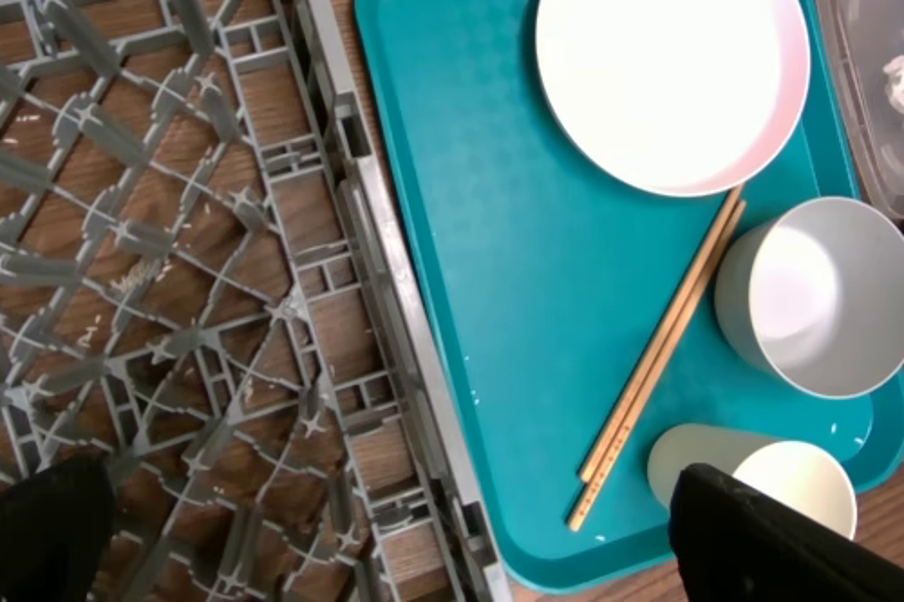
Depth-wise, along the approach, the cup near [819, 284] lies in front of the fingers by 28 centimeters.
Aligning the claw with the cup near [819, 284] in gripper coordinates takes 29 centimeters to the right and 10 centimeters down.
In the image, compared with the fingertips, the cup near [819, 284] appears higher.
